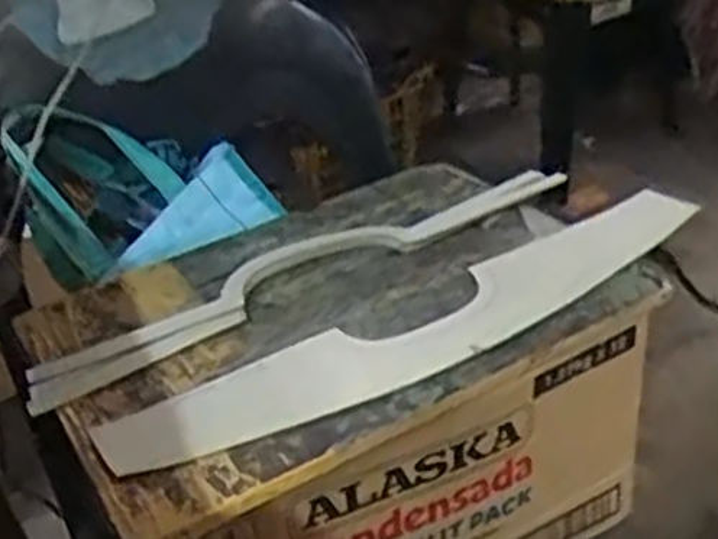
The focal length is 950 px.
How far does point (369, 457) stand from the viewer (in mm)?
556

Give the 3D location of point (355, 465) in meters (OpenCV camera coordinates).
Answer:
(-0.002, 0.116, 0.559)

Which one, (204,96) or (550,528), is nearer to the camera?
(550,528)

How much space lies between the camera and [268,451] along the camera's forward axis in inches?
20.95

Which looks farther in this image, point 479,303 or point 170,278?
point 170,278

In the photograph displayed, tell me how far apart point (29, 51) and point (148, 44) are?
93 millimetres

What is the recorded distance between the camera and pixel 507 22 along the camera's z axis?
2200 millimetres

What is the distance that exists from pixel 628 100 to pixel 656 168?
156mm

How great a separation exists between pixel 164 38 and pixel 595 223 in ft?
1.23

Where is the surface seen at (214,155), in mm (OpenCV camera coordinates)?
(-122, -96, 800)

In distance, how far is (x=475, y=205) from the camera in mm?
737

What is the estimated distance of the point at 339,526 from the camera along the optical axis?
583 mm

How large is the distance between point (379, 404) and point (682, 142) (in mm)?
1664

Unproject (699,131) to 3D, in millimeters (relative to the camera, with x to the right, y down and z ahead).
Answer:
(727, -295, 2031)

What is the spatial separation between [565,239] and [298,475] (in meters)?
0.28

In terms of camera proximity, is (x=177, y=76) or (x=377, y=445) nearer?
(x=377, y=445)

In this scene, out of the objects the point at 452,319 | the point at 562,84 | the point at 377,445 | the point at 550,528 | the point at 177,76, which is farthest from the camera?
the point at 562,84

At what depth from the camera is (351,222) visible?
749 millimetres

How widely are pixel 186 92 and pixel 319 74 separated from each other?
0.554ft

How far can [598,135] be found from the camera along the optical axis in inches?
77.50

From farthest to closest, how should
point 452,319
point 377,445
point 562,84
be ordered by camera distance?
point 562,84 → point 452,319 → point 377,445

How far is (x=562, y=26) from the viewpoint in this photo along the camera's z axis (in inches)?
74.67

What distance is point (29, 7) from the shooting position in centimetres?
70.7
